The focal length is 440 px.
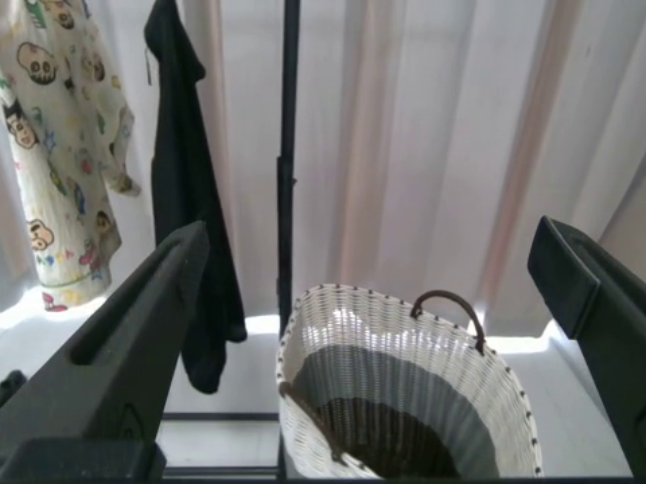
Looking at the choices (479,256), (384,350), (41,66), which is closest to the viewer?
(41,66)

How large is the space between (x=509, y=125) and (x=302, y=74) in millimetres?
489

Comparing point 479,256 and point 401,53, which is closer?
point 401,53

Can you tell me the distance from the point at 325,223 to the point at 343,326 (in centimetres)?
31.8

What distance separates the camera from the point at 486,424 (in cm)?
77.1

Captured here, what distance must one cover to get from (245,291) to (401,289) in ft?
1.495

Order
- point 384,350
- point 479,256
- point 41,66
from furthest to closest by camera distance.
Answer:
1. point 479,256
2. point 384,350
3. point 41,66

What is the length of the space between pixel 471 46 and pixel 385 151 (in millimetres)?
292

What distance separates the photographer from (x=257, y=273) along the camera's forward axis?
125.9 cm

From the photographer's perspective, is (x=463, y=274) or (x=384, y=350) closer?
(x=384, y=350)

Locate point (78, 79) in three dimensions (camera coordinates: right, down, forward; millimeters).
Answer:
(-333, -221, 598)

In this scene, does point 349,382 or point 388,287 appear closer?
point 349,382

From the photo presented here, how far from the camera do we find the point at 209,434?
1.088 m

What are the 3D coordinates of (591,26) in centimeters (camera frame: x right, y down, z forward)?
(56.5, -45.5, 88.6)

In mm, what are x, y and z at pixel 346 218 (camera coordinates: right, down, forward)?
(63, -62, 1144)

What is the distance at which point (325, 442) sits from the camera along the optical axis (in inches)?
23.59

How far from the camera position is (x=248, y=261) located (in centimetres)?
123.9

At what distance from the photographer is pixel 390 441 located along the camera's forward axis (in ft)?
3.190

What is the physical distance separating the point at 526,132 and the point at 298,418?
0.817 meters

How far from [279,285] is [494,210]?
625 millimetres

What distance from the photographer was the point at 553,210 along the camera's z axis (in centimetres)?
110.0

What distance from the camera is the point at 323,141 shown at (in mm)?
1040

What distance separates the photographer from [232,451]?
1.061m
